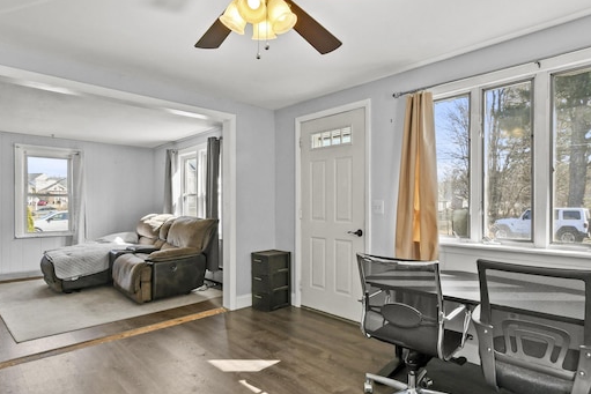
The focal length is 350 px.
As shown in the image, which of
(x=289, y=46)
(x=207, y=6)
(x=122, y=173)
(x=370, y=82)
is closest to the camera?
(x=207, y=6)

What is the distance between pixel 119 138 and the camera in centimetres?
640

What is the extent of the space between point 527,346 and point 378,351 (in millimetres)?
1529

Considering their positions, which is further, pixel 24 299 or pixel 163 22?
pixel 24 299

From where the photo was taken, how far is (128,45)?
277 cm

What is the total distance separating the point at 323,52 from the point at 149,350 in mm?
2764

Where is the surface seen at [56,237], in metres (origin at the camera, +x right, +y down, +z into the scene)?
(-4.27, 0.72, 6.45)

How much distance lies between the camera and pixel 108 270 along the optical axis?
5133mm

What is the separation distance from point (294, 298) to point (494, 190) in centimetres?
256

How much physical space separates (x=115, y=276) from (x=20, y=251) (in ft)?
8.01

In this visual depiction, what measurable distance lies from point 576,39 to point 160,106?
3517mm

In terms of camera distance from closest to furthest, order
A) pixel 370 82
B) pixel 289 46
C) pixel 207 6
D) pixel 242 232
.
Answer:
pixel 207 6 < pixel 289 46 < pixel 370 82 < pixel 242 232

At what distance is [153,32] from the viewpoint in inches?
101

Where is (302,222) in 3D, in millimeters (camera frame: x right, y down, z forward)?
(90, 305, 4217)

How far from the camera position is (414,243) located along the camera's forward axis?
118 inches

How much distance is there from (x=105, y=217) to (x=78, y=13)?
17.7 ft

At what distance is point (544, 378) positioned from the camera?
151 centimetres

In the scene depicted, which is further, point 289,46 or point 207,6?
point 289,46

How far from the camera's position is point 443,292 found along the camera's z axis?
2189mm

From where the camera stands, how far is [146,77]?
348 centimetres

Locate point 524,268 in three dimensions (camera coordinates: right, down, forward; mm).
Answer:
(996, 311, 1499)

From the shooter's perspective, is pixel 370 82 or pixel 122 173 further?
pixel 122 173

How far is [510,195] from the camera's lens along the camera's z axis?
264cm
